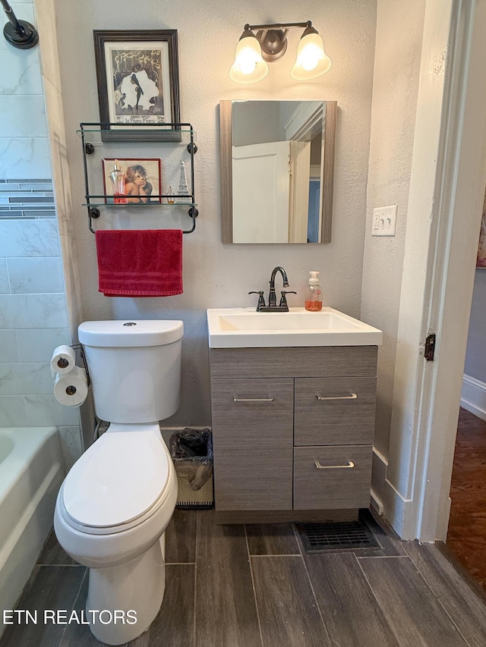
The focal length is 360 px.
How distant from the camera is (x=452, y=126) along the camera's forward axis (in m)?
1.13

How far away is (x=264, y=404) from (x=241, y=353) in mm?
222

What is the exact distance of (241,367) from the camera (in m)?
1.33

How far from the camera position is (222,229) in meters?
1.69

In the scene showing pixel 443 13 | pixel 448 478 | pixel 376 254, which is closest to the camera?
pixel 443 13

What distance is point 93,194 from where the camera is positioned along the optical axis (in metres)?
1.64

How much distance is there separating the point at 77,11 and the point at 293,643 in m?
2.43

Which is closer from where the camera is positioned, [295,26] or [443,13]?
[443,13]

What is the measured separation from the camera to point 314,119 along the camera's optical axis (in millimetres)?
1615

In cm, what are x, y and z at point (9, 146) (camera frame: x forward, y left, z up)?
(141, 92, 70)

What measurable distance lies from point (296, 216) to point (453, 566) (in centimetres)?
153

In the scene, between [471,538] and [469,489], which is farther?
[469,489]

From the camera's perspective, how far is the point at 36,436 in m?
1.53

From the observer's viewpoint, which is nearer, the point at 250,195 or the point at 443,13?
the point at 443,13

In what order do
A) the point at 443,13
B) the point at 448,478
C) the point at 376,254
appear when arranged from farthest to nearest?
the point at 376,254, the point at 448,478, the point at 443,13

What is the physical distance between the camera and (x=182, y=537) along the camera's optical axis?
1444 mm

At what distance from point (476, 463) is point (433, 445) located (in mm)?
867

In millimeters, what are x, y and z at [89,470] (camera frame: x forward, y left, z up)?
(1169, 501, -480)

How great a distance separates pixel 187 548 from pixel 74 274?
126cm

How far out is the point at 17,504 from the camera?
49.1 inches

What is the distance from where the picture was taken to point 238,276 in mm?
1757

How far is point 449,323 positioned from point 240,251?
945mm

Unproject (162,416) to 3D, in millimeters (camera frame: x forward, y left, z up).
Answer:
(1519, 343, -396)
